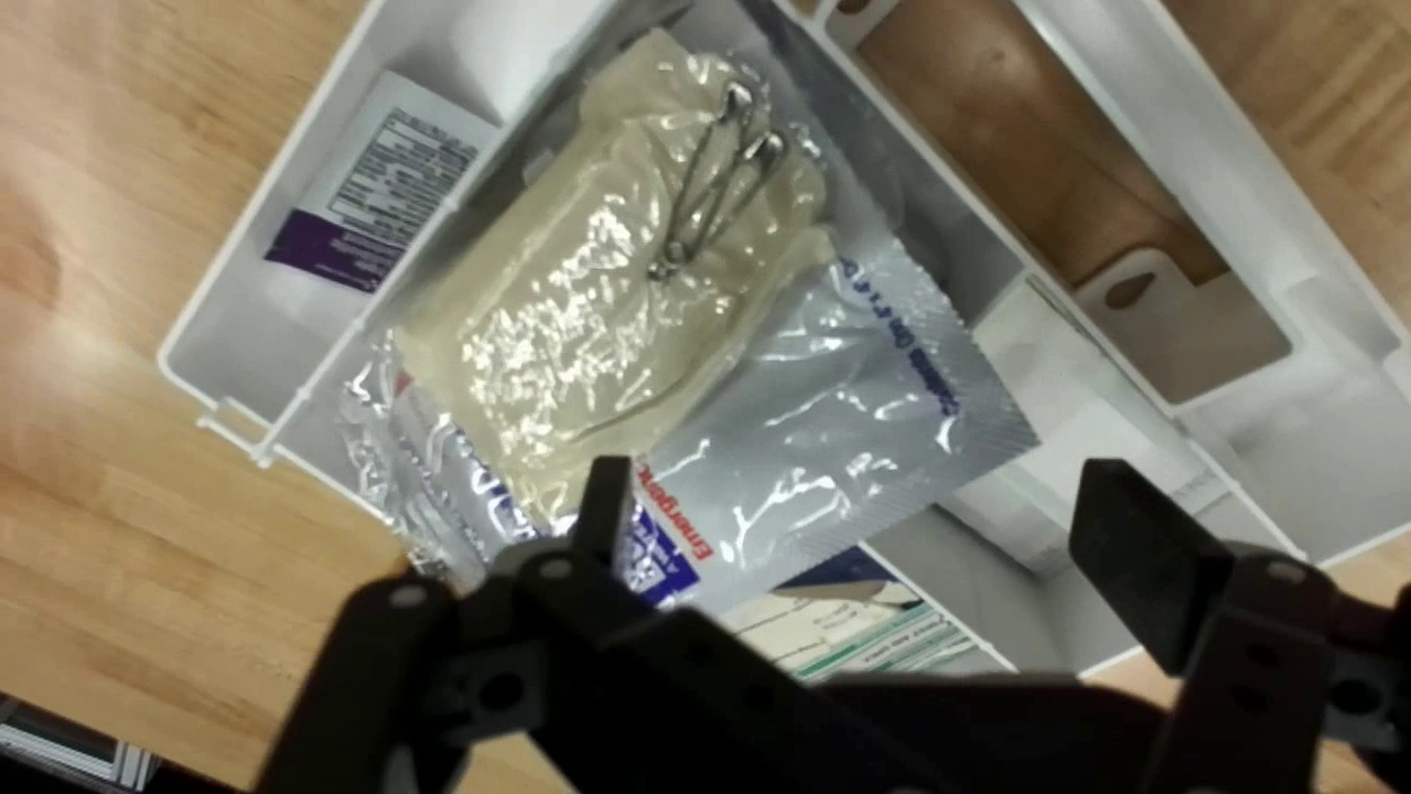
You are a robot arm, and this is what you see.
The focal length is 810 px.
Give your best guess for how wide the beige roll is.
approx. 0.055m

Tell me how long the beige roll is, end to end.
approx. 0.096m

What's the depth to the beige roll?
approx. 0.166m

